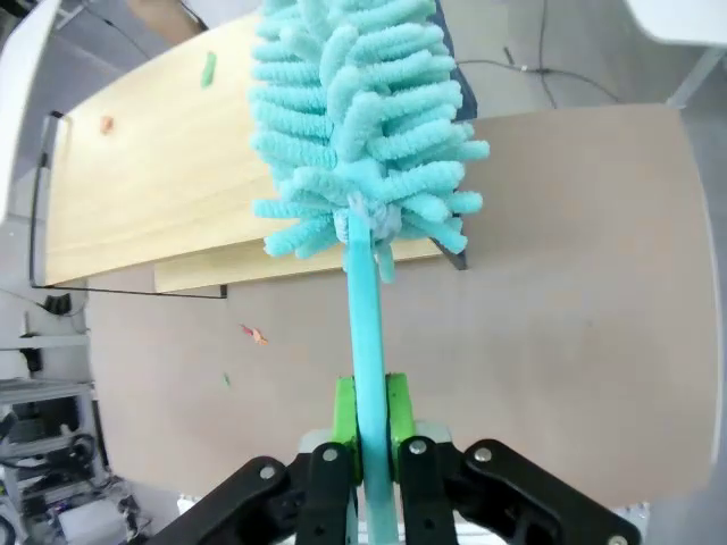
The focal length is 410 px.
Along the camera's viewing axis, the spot at pixel 607,95 is 47.8 in out.
The distance from the spot at pixel 327,252 to the spot at pixel 131,209 is 8.2 in.
The distance from the camera to the spot at pixel 595,109 exceeds that to the spot at pixel 131,209 by 7.8 in.
Between the spot at pixel 414,108 and the spot at pixel 692,480, the greater distance from the camera belongs to the spot at pixel 692,480.
